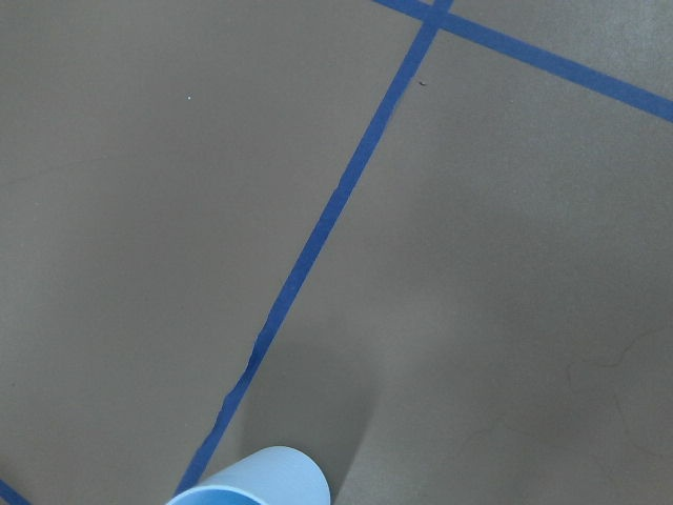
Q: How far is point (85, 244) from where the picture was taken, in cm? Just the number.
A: 32.4
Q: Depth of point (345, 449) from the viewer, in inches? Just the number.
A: 11.0
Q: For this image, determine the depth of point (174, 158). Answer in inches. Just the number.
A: 12.3
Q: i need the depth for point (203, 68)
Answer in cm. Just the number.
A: 31.0
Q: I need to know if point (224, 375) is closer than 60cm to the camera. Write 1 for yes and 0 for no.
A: 1
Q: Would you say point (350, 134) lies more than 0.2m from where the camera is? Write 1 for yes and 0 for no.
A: 1
